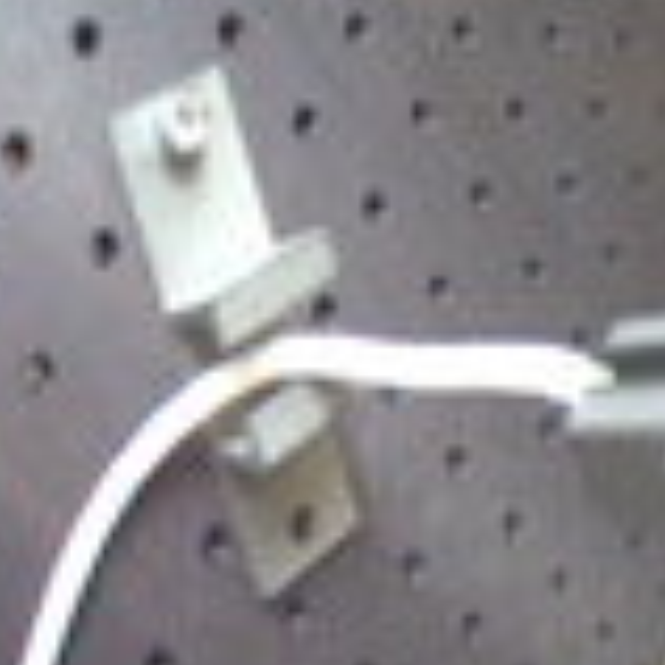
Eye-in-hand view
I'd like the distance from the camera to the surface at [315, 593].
approximately 0.208 m

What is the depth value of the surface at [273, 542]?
approximately 0.199 m

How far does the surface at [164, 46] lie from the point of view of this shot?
approximately 0.193 m

